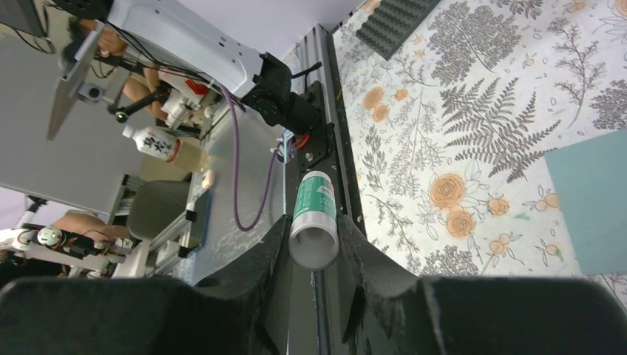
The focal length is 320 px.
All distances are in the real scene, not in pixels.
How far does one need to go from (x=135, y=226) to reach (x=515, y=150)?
5.283 feet

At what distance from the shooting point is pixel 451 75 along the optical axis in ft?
1.329

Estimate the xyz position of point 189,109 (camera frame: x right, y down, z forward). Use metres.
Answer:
(-0.556, -0.312, 1.396)

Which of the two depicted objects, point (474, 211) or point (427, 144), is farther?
point (427, 144)

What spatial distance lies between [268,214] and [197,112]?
980 mm

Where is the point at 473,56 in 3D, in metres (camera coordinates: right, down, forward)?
(0.193, -0.153, 0.390)

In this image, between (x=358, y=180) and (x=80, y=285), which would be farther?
(x=358, y=180)

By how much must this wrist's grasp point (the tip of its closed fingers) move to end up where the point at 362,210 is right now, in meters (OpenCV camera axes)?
(0.062, 0.021, 0.279)

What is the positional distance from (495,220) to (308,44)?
23.65 inches

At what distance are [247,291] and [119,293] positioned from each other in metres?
0.030

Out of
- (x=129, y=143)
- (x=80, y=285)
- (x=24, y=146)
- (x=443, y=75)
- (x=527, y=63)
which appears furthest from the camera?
(x=129, y=143)

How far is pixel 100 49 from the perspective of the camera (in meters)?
0.769

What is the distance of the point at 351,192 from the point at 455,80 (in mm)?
197

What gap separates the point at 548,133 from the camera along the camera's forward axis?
29.4cm

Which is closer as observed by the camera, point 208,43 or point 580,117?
point 580,117

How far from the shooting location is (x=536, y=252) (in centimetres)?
26.6

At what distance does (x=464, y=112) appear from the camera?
36.9cm

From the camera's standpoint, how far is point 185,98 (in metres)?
1.384

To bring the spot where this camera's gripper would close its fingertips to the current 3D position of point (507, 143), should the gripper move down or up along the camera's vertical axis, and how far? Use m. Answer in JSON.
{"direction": "up", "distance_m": 0.056}

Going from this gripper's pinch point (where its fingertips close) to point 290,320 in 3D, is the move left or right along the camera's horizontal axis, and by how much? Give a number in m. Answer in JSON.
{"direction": "left", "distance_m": 0.035}

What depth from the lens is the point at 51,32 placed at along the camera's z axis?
75.3 cm

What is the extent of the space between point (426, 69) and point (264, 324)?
17.47 inches

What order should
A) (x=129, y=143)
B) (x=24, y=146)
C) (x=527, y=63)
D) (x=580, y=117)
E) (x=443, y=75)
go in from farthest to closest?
1. (x=129, y=143)
2. (x=24, y=146)
3. (x=443, y=75)
4. (x=527, y=63)
5. (x=580, y=117)

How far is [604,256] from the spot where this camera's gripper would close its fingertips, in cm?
22.9

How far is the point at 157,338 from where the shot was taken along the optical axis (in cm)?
3.3

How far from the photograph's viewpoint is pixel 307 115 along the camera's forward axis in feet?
1.834

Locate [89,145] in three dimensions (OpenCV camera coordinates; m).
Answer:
(-1.497, -0.236, 2.083)
